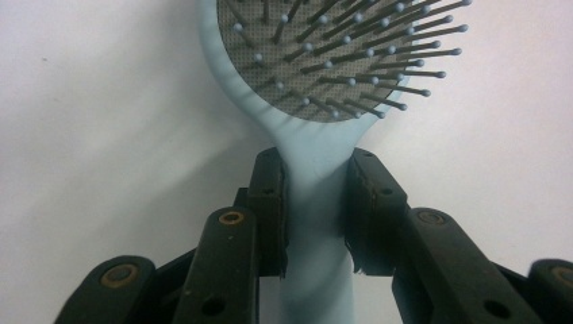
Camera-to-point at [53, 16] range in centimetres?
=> 11.3 cm
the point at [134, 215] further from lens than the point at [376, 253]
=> yes
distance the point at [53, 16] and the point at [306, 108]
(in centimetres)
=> 10.8 cm
